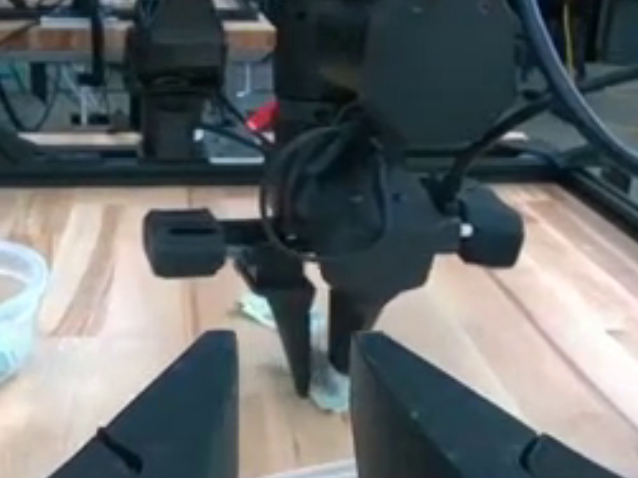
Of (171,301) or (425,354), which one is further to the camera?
(171,301)

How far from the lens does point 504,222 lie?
436mm

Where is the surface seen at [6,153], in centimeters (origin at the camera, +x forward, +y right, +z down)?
(73.3, -28.6, -7.8)

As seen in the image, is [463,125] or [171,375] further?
[463,125]

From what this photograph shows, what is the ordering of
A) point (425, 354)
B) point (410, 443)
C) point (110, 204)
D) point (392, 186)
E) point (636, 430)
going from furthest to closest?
point (110, 204) > point (425, 354) > point (636, 430) > point (392, 186) > point (410, 443)

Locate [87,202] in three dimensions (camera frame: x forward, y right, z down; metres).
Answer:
(0.689, -0.197, -0.031)

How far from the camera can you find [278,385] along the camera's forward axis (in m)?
0.446

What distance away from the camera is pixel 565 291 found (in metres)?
0.582

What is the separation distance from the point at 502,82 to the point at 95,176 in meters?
0.496

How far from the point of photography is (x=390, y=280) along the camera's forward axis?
0.371 m

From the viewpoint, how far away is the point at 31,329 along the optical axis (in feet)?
1.442

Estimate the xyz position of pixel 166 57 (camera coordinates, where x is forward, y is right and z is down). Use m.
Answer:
(0.692, -0.130, -0.154)

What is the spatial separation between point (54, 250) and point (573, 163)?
1.598 ft

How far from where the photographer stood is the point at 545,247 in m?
0.656

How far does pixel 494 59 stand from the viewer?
0.313m

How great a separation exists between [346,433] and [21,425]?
0.160 metres

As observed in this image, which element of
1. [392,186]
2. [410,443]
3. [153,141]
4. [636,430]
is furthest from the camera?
[153,141]

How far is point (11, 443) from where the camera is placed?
381 millimetres

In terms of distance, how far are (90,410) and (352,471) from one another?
13.5 cm

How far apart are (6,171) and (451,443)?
28.23 inches

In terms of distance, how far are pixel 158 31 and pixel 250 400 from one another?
0.361 meters

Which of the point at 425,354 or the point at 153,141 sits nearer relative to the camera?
the point at 425,354

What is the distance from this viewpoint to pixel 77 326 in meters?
0.491
